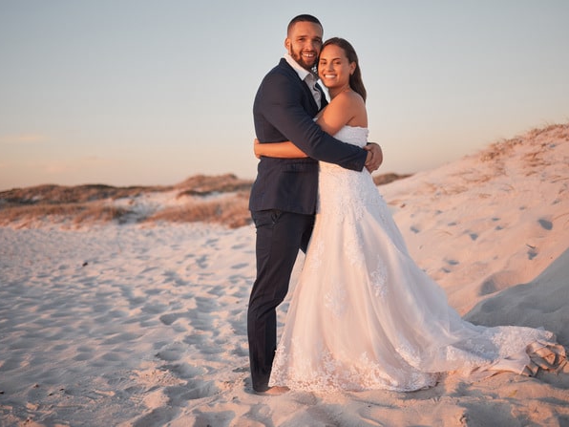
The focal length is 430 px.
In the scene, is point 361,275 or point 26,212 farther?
point 26,212

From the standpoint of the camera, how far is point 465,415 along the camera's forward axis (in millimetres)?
2129

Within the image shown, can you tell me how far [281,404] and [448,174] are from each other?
297 inches

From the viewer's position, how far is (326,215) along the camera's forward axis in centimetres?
276

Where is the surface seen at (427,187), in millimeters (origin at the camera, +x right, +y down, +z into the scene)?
(2734, -494, 8379)

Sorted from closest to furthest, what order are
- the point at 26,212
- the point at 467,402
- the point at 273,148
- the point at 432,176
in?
the point at 467,402
the point at 273,148
the point at 432,176
the point at 26,212

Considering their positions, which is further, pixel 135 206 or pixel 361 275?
pixel 135 206

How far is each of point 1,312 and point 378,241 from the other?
4592 millimetres

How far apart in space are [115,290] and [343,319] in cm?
449

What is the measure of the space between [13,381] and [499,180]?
22.0 ft

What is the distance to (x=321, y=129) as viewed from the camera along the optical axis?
99.2 inches

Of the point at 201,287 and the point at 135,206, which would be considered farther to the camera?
the point at 135,206

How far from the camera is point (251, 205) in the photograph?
280cm

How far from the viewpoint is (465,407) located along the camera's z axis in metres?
2.21

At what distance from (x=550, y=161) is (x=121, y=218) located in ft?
38.2

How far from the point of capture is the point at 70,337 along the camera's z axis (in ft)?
13.7

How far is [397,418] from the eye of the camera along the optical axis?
2.19 m

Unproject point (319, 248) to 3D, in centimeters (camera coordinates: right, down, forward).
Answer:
(22, 22, 274)

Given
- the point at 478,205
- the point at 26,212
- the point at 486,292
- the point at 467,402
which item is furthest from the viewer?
the point at 26,212

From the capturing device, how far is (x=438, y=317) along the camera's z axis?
2750 mm

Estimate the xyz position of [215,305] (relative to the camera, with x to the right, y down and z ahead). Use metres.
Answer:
(-0.83, 1.10, 5.20)

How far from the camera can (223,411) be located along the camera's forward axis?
2.51m

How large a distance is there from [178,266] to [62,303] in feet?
7.17
